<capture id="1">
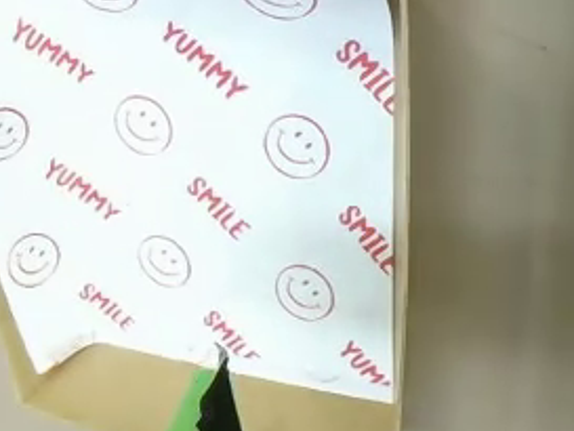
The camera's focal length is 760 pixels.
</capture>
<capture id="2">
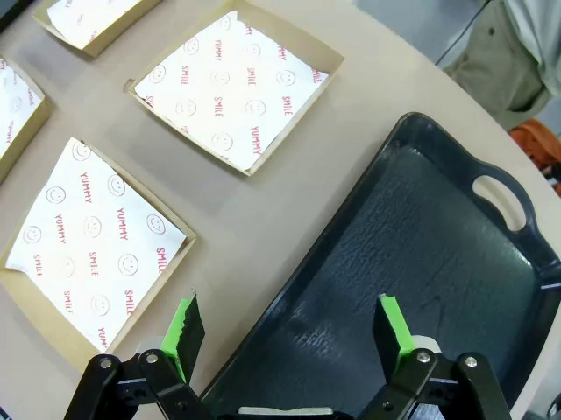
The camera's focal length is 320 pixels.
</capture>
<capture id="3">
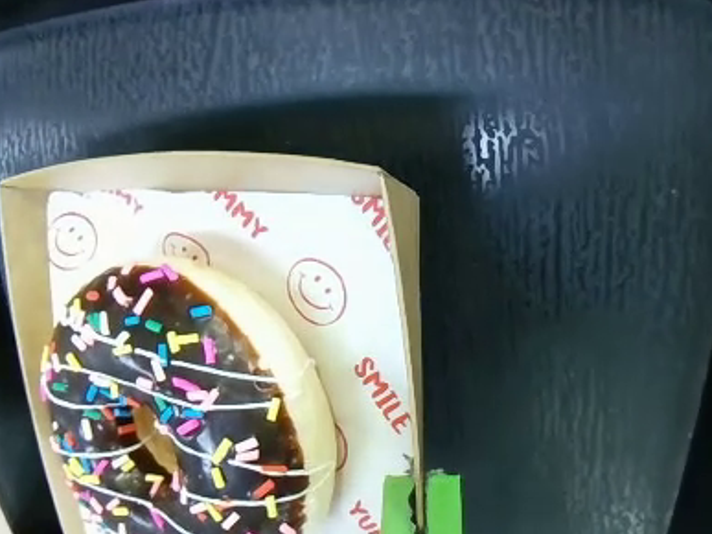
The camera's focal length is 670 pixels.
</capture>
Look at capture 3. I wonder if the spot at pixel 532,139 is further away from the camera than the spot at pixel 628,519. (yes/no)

No.

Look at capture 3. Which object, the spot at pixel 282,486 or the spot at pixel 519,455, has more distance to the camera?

The spot at pixel 519,455.

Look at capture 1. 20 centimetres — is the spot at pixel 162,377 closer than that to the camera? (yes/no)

No.

